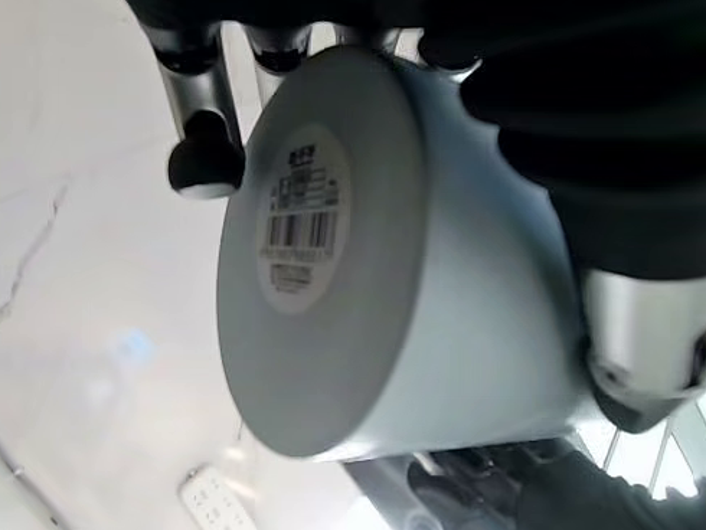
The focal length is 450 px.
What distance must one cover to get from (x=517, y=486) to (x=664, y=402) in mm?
78

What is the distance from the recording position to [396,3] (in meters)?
0.061

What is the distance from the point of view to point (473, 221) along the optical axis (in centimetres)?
7.5

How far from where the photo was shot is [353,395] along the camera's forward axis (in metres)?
0.081

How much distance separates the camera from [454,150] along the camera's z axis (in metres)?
0.075

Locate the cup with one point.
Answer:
(363, 291)

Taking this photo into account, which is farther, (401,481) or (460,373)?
(401,481)

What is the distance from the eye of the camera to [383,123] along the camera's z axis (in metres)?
0.080

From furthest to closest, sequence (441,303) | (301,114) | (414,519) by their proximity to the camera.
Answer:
(414,519)
(301,114)
(441,303)

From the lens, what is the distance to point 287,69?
0.121m

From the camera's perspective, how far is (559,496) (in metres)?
0.142

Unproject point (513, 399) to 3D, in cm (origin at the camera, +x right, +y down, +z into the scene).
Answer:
(3.1, 2.6, 8.8)

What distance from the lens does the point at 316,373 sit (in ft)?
0.292

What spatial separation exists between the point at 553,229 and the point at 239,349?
78mm

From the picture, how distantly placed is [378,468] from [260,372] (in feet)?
0.225

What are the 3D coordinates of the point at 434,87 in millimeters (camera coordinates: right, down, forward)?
(14, -32, 79)

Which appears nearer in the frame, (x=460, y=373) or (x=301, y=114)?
(x=460, y=373)

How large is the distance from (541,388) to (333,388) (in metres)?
0.041
